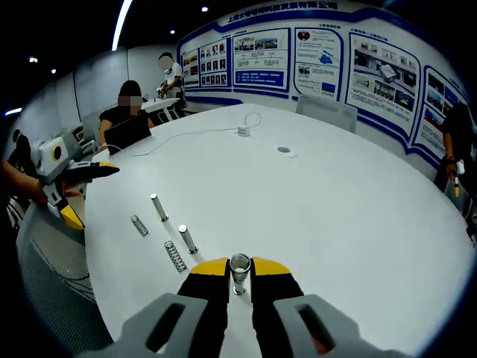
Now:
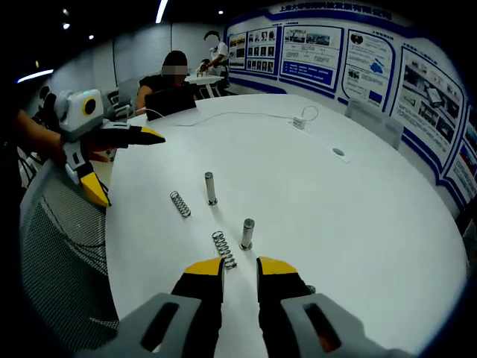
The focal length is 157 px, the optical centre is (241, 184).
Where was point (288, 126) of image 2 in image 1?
[233, 136]
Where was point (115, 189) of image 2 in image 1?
[88, 219]
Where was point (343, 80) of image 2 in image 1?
[295, 78]
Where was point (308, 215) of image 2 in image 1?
[249, 214]
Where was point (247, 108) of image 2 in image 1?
[197, 127]
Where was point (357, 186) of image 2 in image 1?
[304, 177]
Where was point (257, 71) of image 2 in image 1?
[211, 86]
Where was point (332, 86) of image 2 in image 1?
[284, 87]
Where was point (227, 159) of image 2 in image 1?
[176, 180]
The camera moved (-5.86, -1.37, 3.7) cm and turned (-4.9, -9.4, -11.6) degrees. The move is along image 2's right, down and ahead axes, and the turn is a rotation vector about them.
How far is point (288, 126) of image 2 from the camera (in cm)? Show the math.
Same point in image 1: (233, 136)
Lens distortion: too large to triangulate
Depth by eye ≈ 50.2 cm
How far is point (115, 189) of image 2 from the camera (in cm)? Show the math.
Same point in image 1: (88, 219)
Lens distortion: too large to triangulate
Depth by eye ≈ 25.7 cm
